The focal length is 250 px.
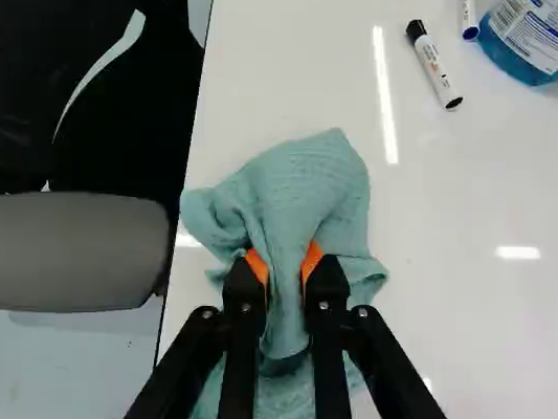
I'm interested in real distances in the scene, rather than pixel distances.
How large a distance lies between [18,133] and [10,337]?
37.12 inches

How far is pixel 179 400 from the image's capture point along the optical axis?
0.315 ft

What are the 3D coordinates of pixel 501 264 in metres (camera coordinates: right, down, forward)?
(0.190, 0.047, 0.208)

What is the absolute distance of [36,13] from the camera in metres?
0.37

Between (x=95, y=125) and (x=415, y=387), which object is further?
(x=95, y=125)

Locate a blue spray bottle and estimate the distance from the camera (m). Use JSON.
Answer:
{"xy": [552, 13], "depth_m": 0.216}

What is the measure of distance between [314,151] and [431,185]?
5.71 inches

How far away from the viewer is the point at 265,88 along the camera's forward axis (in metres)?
0.27

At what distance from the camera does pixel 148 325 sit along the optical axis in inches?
35.10

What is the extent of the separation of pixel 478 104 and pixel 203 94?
296 millimetres

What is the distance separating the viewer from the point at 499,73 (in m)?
0.28

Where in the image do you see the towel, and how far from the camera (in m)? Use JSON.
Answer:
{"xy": [304, 188], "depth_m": 0.139}

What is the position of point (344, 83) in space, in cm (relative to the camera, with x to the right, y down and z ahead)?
(7.2, -13.8, 27.1)

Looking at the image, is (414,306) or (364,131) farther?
(364,131)

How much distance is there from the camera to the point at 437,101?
265mm

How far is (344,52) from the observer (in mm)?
286

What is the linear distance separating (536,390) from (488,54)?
34.0 cm

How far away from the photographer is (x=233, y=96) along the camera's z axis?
26.5 cm

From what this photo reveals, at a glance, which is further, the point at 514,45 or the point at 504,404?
the point at 514,45
